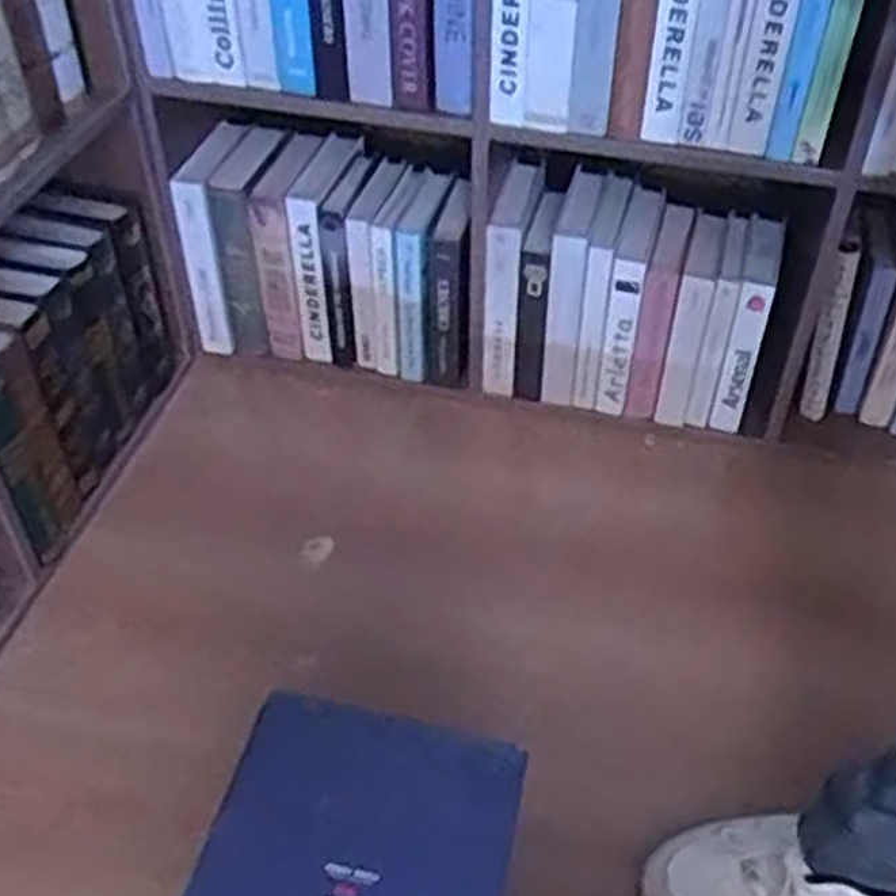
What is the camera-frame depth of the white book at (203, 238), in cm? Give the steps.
Opposite edges: (220, 123), (207, 353)
Physical size parallel to the image plane ≈ 30.7 cm
Apparent size = sqrt((220 - 207)^2 + (353 - 123)^2) = 230 px
Focal length ≈ 1020 px
Depth = focal length * physical size / apparent size = 1020 * 30.7 / 230 = 136.1 cm
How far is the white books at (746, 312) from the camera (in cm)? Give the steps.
Opposite edges: (771, 221), (724, 434)
Physical size parallel to the image plane ≈ 28.1 cm
Apparent size = sqrt((771 - 724)^2 + (434 - 221)^2) = 218 px
Depth = focal length * physical size / apparent size = 1020 * 28.1 / 218 = 131.5 cm
